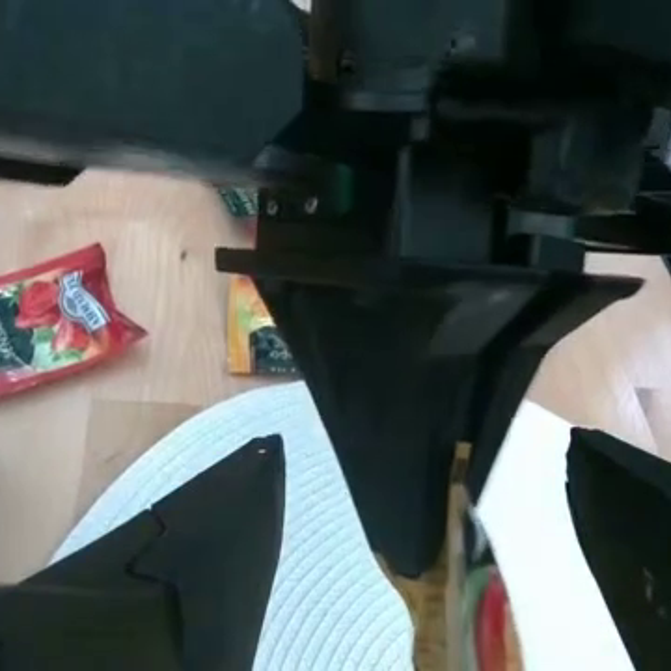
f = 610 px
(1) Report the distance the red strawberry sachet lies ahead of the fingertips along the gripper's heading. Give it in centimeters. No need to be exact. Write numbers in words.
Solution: sixteen centimetres
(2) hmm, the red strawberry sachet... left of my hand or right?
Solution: left
